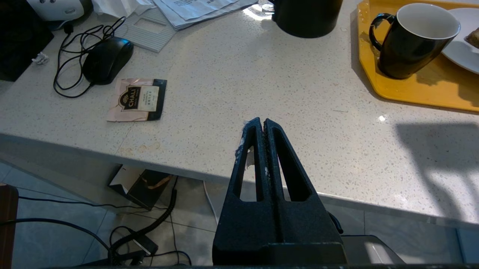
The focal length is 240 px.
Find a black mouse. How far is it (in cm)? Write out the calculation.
Pixel: (109, 56)
Edge pixels: (88, 81), (122, 38)
Size in the image = √((122 - 88)² + (81 - 38)²) = 55 px
Physical size ≈ 11.1 cm
Distance = focal length · physical size / size in the image = 240 · 11.1 / 55 = 48.4 cm
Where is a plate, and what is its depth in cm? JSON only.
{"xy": [459, 51], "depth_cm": 45.3}
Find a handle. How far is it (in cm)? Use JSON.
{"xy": [383, 16], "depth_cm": 40.6}
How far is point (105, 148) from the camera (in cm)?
39.3
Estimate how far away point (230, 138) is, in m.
0.387
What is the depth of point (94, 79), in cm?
44.6
